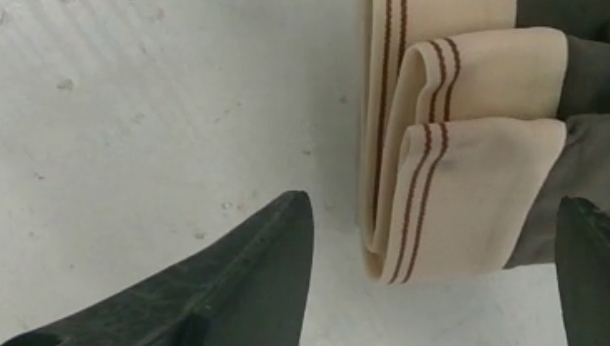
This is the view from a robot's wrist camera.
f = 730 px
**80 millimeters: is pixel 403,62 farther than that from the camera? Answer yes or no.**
yes

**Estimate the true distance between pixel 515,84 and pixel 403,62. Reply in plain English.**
Measured point to point, pixel 515,84 and pixel 403,62 are 25 millimeters apart.

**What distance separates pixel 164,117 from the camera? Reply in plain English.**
From the viewpoint of this photo, pixel 164,117 is 190 millimeters away.

